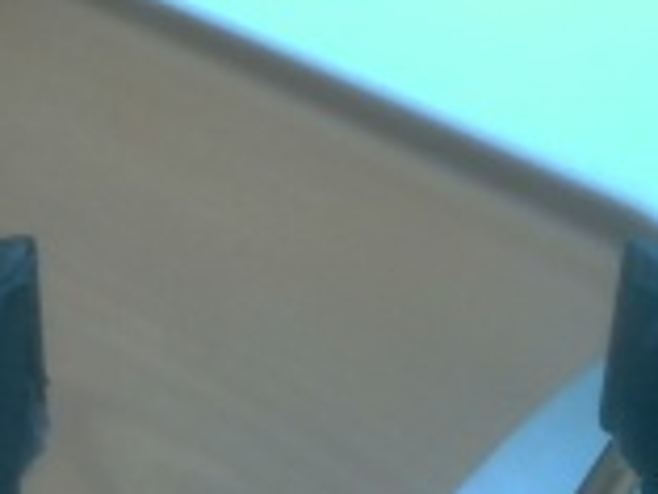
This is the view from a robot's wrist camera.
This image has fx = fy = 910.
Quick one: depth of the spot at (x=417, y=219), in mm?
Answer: 250 mm
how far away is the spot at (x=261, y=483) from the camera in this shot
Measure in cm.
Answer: 20 cm
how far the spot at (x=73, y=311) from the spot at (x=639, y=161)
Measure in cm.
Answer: 16 cm
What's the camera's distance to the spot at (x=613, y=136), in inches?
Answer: 11 in
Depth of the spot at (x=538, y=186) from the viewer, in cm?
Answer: 25 cm
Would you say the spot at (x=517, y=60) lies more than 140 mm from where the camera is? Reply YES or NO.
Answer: YES
